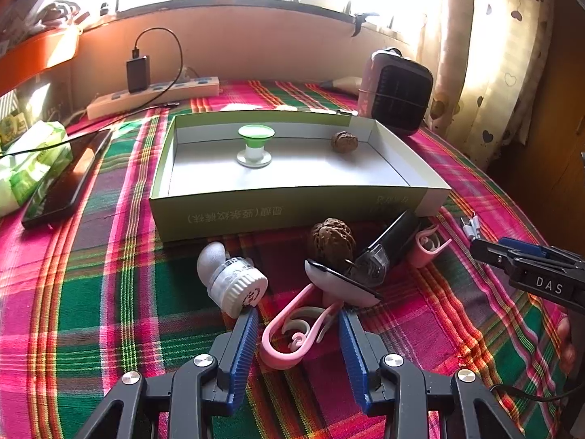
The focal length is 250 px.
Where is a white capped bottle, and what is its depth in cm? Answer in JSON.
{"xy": [237, 282], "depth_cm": 11.1}
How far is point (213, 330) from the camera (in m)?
0.119
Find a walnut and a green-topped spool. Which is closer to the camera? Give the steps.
Walnut: at (333, 239), depth ~ 14.0 cm
Green-topped spool: at (254, 144), depth ~ 20.6 cm
Comparison: 14.0 < 20.6
Closer to the camera: walnut
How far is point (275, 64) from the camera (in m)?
0.471
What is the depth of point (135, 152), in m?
0.213
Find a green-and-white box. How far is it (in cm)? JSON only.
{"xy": [298, 209], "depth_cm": 16.0}
